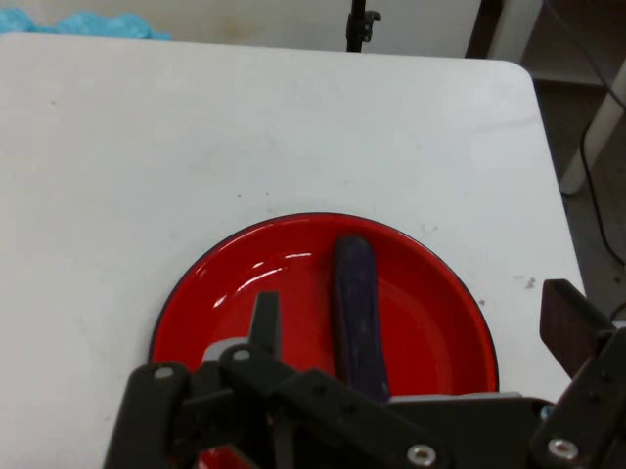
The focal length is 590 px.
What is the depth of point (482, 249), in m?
0.509
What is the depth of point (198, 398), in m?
0.125
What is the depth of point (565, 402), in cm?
10.6
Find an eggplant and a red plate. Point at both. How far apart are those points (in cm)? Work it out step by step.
Eggplant: at (358, 308), depth ≈ 42.8 cm
Red plate: at (441, 321), depth ≈ 45.1 cm
Gap in the image plane ≈ 6.6 cm
Depth gap = 45.1 - 42.8 = 2.3 cm
Total distance = √(gap in the image plane² + depth gap²) = √(6.6² + 2.3²) = 7.0 cm
